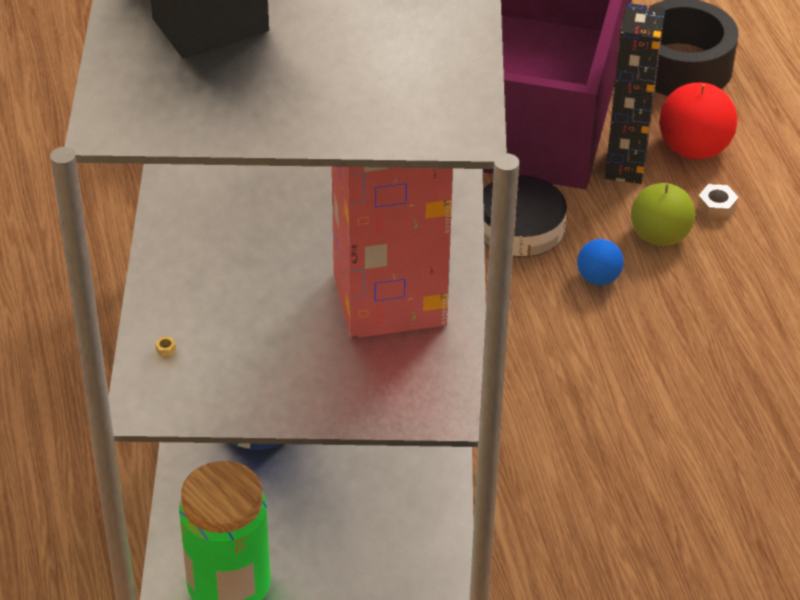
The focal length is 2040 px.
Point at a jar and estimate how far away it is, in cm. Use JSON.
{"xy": [225, 533], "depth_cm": 155.3}
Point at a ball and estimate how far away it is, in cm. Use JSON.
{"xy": [600, 262], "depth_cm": 187.1}
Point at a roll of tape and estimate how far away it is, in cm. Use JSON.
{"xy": [702, 34], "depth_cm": 214.0}
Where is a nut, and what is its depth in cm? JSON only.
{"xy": [165, 342], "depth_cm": 147.6}
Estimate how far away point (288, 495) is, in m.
1.713
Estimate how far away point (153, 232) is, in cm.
156.2
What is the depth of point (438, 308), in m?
1.480
